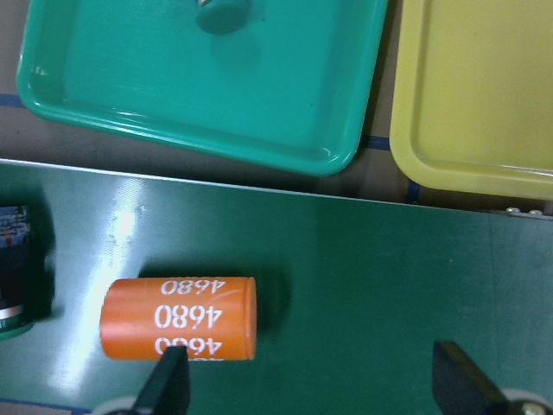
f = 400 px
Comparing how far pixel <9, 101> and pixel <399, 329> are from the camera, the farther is pixel <9, 101>.
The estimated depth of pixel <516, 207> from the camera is 30 cm.
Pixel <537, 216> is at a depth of 24 cm.
